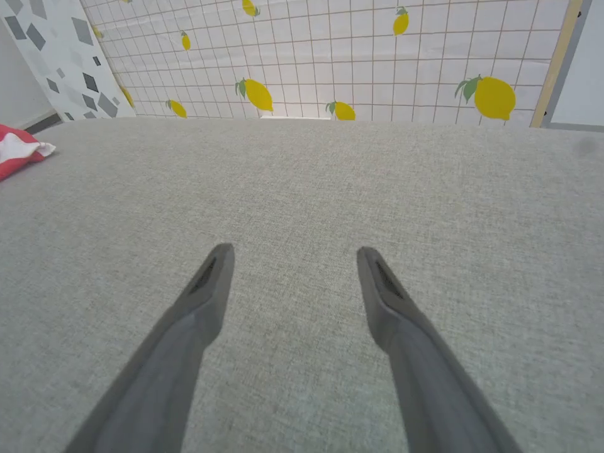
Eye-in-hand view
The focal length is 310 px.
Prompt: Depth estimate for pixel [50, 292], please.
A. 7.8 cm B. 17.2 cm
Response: B. 17.2 cm

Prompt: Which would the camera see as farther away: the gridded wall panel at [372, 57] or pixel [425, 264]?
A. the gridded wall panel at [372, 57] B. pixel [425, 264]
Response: A. the gridded wall panel at [372, 57]

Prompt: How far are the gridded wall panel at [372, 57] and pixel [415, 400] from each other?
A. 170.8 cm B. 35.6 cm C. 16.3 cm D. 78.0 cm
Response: D. 78.0 cm

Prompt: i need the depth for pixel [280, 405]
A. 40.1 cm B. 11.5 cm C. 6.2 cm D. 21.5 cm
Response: B. 11.5 cm

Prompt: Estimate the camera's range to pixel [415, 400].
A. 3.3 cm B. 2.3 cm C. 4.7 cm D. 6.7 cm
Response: D. 6.7 cm

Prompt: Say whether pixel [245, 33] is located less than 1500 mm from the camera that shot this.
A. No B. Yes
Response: B. Yes

